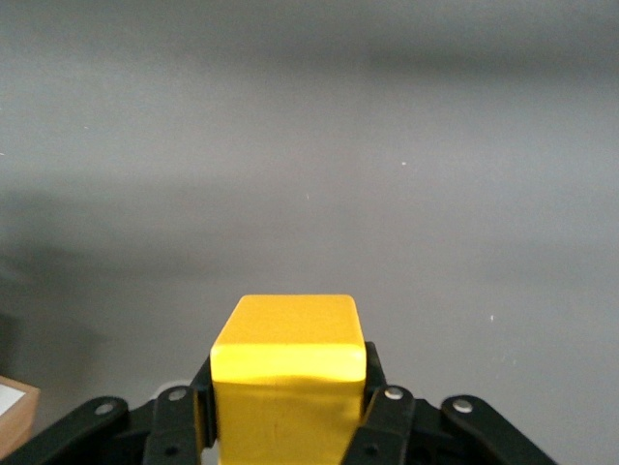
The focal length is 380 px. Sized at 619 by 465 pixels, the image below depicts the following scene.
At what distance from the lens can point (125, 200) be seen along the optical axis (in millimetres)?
488

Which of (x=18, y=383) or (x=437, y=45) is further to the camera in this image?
(x=18, y=383)

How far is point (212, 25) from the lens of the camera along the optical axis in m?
0.420

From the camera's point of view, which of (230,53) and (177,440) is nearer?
(177,440)

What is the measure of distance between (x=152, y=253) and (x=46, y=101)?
0.223 m

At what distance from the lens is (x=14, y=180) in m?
0.484

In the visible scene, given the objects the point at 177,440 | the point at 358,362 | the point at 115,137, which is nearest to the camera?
the point at 177,440

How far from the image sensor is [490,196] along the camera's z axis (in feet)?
1.551

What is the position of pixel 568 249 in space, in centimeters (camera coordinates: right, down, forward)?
(34.0, 2.1, 49.2)

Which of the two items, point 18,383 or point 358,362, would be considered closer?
point 358,362

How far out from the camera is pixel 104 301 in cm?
53.6

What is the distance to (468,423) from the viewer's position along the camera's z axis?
0.325 ft

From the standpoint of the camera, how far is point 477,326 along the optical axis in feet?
1.750

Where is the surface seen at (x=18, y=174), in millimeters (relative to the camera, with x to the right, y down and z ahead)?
(-381, -77, 481)

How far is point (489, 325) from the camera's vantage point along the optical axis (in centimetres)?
53.1

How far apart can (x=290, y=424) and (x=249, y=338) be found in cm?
3.0

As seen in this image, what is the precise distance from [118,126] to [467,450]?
0.494 meters

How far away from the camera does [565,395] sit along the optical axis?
1.861 feet

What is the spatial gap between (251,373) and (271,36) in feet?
1.340

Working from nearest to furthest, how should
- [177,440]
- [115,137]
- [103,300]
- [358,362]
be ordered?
[177,440], [358,362], [115,137], [103,300]

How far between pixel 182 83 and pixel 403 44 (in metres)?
0.261

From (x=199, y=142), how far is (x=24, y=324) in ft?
1.281

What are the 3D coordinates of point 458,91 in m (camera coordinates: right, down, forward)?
(0.172, -0.166, 0.435)
